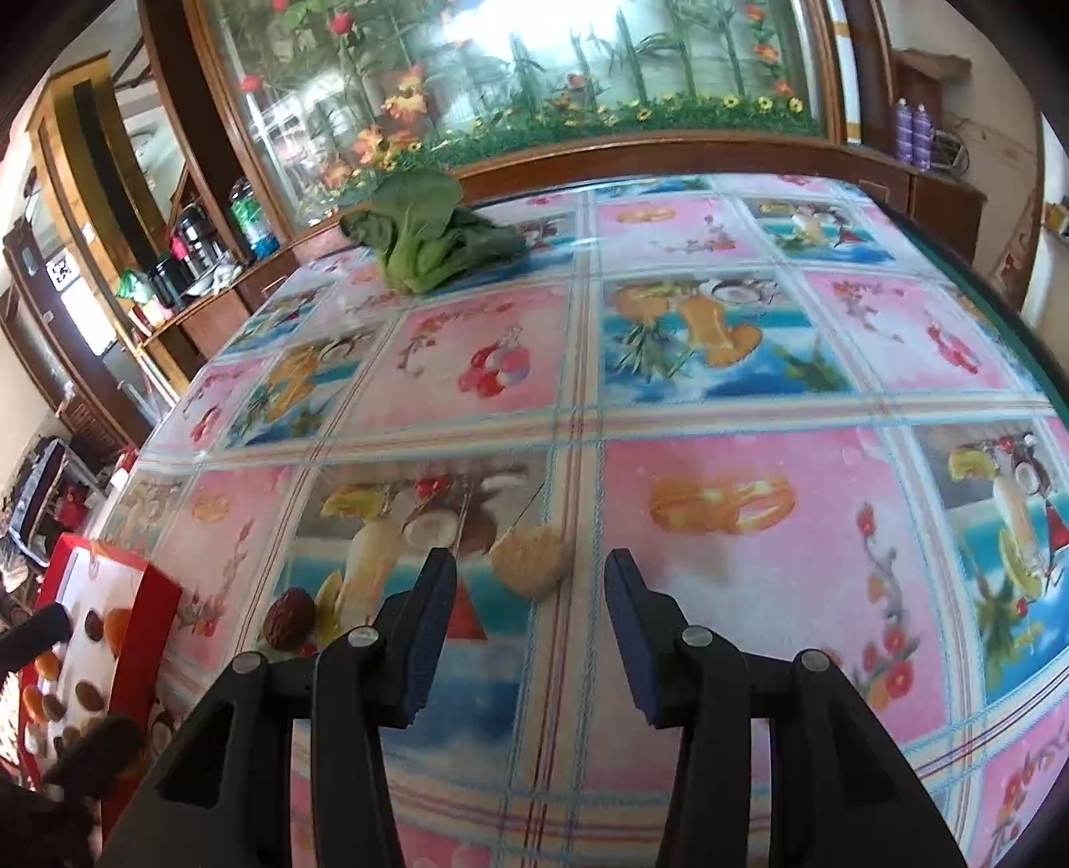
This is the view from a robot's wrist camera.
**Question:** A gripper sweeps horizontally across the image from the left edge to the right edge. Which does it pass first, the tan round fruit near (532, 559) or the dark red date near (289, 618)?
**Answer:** the dark red date

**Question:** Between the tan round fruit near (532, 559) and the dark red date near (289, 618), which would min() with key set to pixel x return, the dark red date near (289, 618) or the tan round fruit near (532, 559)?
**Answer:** the dark red date

